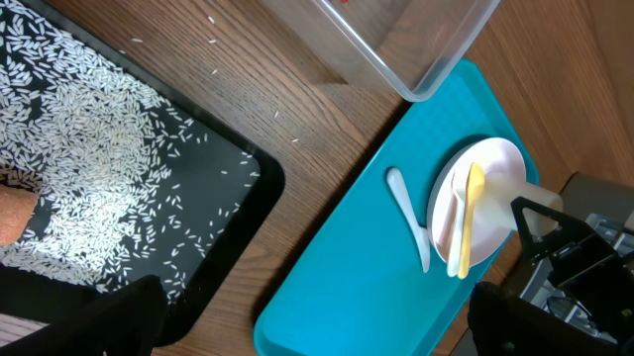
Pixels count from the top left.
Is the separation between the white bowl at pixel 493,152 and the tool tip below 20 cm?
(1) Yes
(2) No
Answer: 2
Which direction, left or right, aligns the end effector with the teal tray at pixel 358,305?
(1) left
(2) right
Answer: 2
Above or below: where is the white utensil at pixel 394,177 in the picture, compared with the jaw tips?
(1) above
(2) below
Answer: 1
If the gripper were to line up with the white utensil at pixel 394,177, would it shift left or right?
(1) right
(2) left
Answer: 1
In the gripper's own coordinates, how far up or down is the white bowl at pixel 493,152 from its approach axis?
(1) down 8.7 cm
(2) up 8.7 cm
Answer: 1
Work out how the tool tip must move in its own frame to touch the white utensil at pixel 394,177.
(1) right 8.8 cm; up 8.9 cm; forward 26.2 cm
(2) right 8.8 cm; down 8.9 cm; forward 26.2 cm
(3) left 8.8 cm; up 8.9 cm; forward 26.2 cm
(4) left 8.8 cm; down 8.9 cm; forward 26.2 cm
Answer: 2
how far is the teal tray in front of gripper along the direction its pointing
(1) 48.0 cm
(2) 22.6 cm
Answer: 2
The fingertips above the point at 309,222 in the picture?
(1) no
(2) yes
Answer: 1
